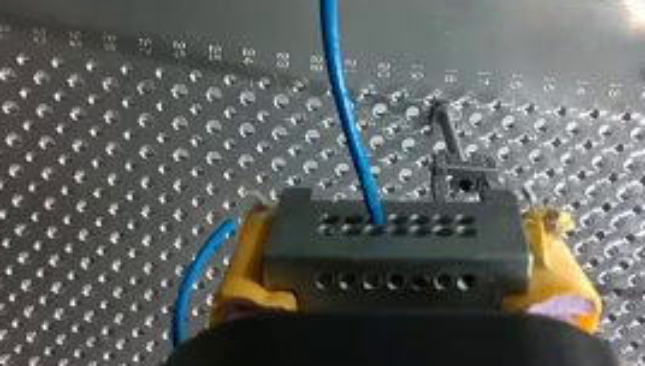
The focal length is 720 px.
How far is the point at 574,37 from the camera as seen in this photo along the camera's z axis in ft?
1.422

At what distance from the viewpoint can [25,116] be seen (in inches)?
19.19

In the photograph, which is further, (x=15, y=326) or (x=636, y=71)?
(x=15, y=326)

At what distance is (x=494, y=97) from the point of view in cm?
45.1

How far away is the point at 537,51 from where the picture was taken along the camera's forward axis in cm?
43.9

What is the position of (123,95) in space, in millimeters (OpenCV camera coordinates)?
(-124, -55, 476)

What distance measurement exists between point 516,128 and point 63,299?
334 mm

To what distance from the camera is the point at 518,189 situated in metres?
0.471

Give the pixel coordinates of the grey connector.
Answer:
[393,246]

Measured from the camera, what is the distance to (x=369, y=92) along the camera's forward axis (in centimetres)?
45.9

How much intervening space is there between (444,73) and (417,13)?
4.0 cm

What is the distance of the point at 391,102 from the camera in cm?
45.9

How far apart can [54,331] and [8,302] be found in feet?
0.120

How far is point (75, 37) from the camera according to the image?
466 mm

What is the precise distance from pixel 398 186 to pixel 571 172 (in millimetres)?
114

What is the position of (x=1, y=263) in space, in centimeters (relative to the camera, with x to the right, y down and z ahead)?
(-21.9, 5.6, 52.6)
